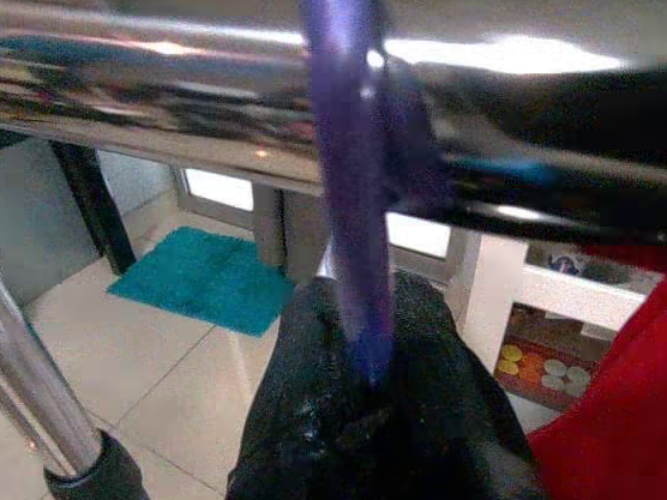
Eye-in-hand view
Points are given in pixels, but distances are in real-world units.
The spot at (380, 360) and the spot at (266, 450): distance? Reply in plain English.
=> I get 1.9 cm.
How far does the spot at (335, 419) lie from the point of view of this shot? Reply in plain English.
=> Looks like 5.9 cm.
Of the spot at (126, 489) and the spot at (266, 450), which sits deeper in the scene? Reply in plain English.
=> Looks like the spot at (126, 489).
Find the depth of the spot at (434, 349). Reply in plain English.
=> Around 6.6 cm.
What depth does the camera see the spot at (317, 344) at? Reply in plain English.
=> The depth is 6.7 cm.
